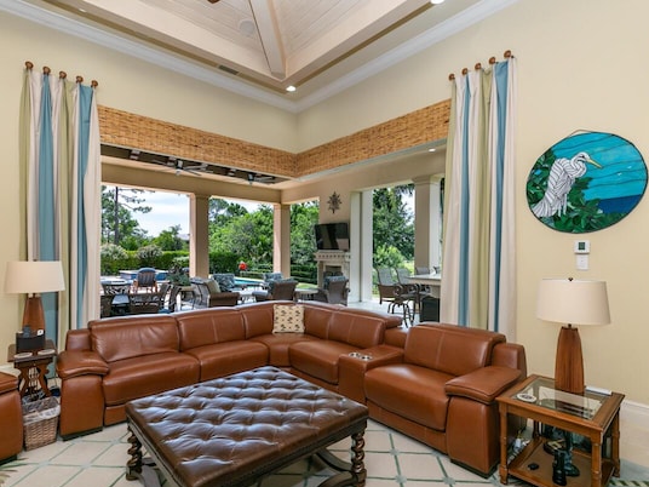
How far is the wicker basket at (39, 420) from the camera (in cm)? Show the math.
Edge pixels: (40, 398), (40, 447)
True size ≈ 36.3 cm
Size in the image = 447 − 398 = 49 px
Focal length ≈ 360 px
Distance from the camera = focal length × true size ÷ size in the image = 360 × 36.3 ÷ 49 = 266.7 cm
